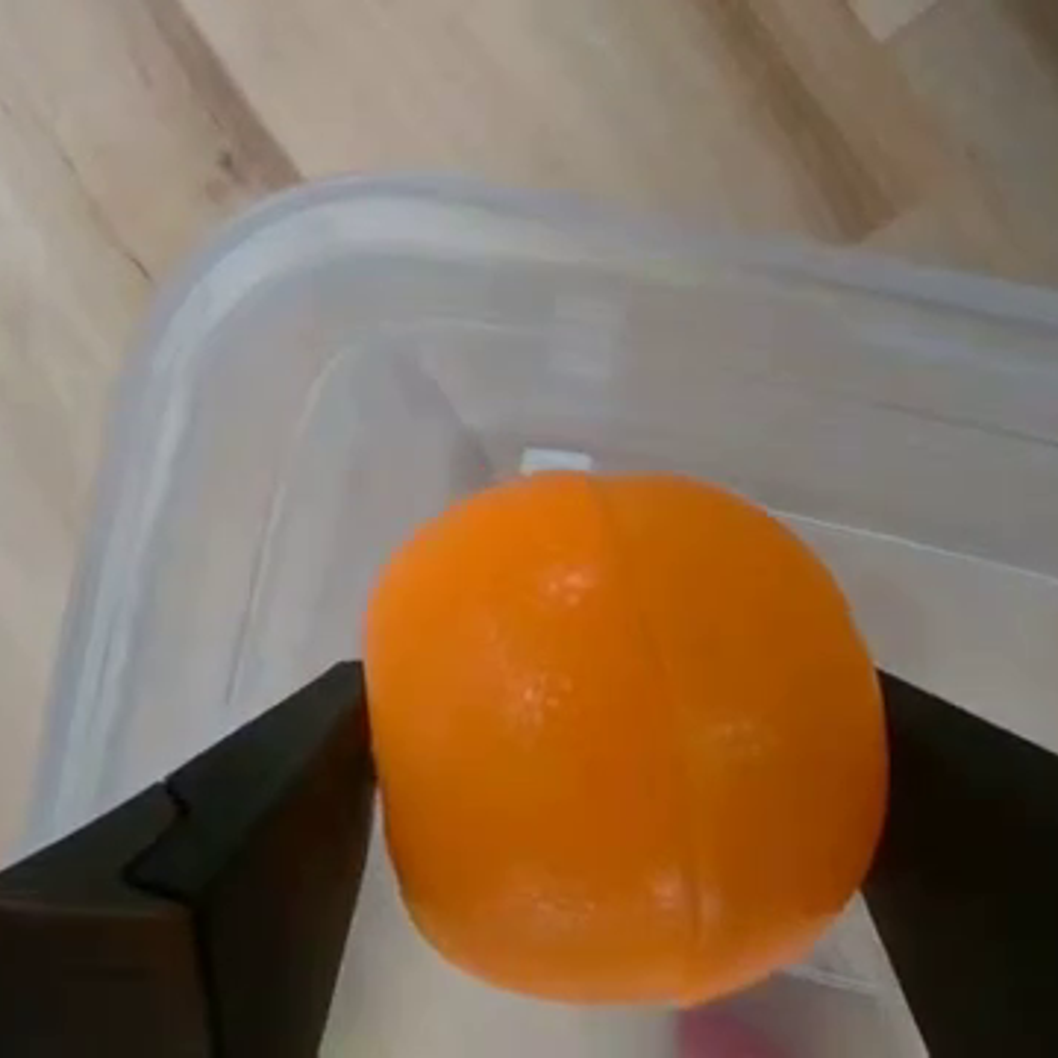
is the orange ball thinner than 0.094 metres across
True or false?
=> True.
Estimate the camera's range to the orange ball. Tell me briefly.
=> In camera coordinates, the orange ball has a depth of 0.078 metres.
